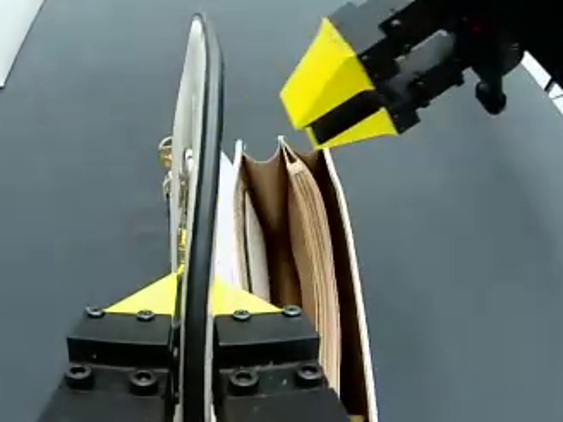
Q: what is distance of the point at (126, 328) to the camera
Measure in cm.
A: Around 8.0 cm
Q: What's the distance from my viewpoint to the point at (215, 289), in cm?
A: Around 10.9 cm
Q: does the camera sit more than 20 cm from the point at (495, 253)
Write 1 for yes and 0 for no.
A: 1
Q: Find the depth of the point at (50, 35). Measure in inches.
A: Around 16.8 in
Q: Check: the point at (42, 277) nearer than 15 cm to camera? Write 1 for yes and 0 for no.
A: 0
